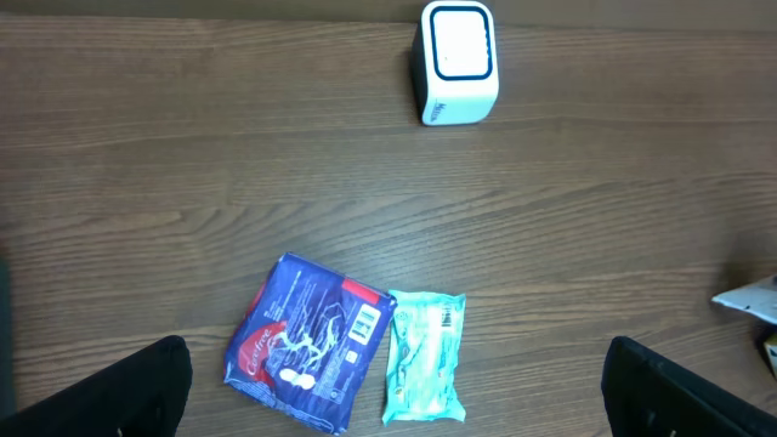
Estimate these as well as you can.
Between the purple packet located at x=308, y=334 and the white barcode scanner, which would min() with key set to pixel x return, the purple packet located at x=308, y=334 or the white barcode scanner? Return JSON.
=> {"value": "the purple packet"}
Which is horizontally closer to the image's left edge, the teal packet located at x=427, y=323 or the purple packet located at x=308, y=334? Return JSON.
=> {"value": "the purple packet"}
Trimming the image upward from its lower edge, which of the purple packet located at x=308, y=334 or the white barcode scanner is the first to be trimmed off? Return JSON.
=> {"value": "the purple packet"}
